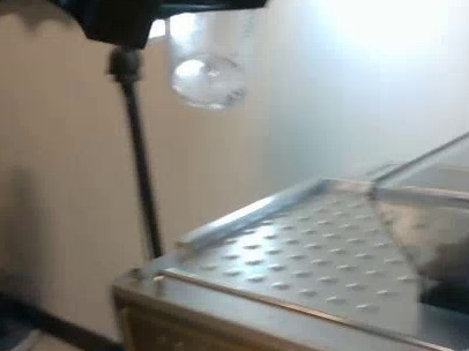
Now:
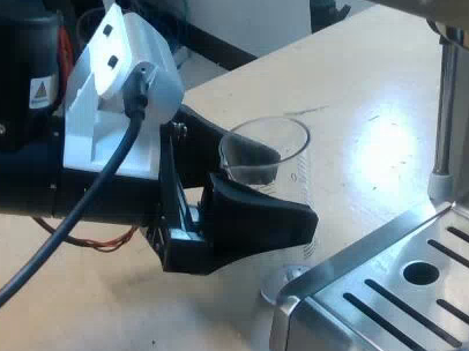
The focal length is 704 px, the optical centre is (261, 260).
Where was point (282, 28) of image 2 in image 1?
hidden
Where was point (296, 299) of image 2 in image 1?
out of view
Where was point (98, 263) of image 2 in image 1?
out of view
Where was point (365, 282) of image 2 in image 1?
out of view
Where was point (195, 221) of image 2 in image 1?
out of view
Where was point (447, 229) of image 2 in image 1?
out of view
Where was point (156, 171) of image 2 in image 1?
out of view
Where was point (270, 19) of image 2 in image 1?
hidden
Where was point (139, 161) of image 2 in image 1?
out of view
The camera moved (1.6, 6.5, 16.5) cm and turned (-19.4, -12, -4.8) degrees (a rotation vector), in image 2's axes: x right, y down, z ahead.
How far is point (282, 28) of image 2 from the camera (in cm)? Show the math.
In image 1: hidden, so can't triangulate
Depth ≈ 214.0 cm
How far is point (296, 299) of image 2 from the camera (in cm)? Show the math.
In image 1: out of view, so can't triangulate
Depth ≈ 38.3 cm
